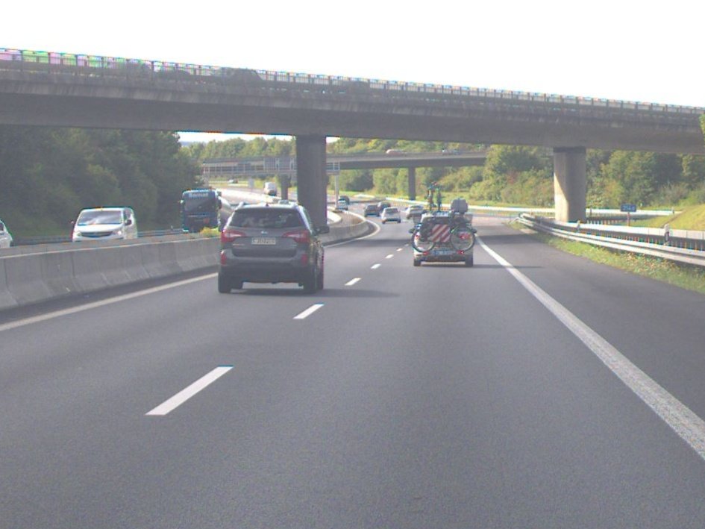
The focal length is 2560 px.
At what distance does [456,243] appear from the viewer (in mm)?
73337

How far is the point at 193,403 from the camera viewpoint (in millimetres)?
20591

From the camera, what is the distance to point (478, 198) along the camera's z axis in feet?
244

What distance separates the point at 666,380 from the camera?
23482mm
